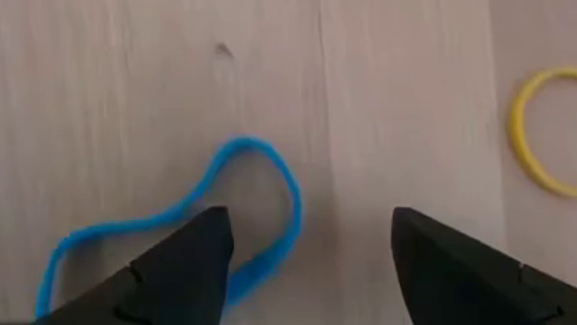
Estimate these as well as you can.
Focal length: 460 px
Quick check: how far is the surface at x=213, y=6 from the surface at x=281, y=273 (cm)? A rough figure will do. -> 6 centimeters
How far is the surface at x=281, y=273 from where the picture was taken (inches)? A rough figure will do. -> 4 inches
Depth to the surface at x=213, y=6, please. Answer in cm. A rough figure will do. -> 10 centimeters
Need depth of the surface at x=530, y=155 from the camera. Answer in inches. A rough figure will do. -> 5 inches
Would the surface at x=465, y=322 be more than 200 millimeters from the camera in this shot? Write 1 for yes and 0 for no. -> 0
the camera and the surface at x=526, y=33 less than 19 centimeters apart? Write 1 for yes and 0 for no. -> 1
